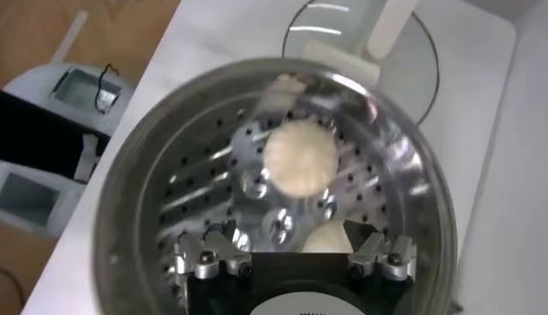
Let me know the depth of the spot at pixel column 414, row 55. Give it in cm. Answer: Roughly 52.1 cm.
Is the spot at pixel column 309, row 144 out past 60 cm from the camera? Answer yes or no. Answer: No
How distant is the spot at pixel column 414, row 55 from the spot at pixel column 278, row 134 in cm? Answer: Somewhere around 39.2 cm.
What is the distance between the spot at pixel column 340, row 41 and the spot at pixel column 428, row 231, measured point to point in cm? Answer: 37.9 cm
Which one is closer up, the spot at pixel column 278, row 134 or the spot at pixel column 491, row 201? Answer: The spot at pixel column 278, row 134.
